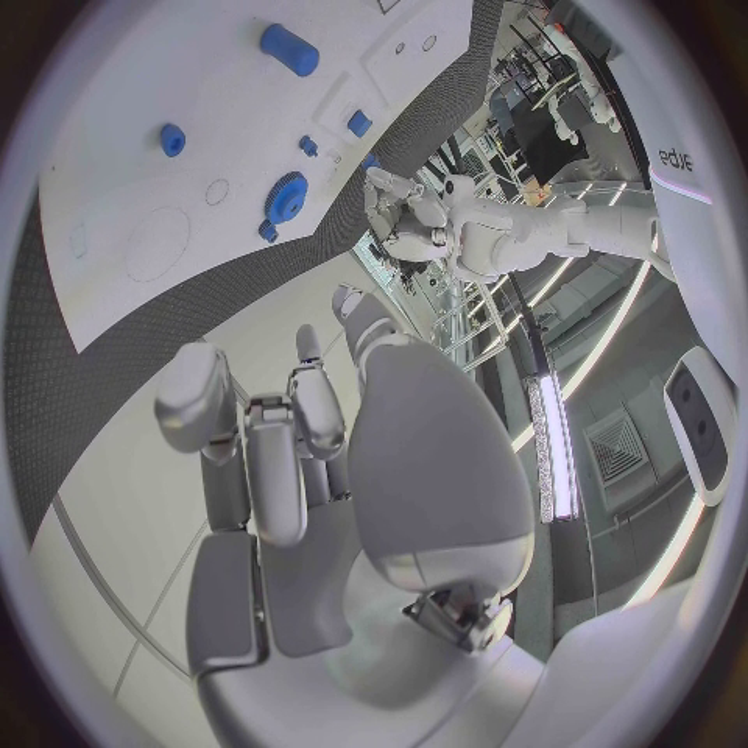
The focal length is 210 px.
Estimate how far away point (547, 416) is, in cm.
51.3
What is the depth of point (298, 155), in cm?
18.3
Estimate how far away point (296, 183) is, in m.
0.21
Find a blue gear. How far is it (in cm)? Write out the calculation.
Location: (287, 198)
Edge pixels: (271, 221), (302, 176)
Size in pixels = √((302 - 271)² + (221 - 176)²) = 55 px
Actual size ≈ 5.9 cm
Depth = focal length · actual size / size in pixels = 210 · 5.9 / 55 = 22.5 cm
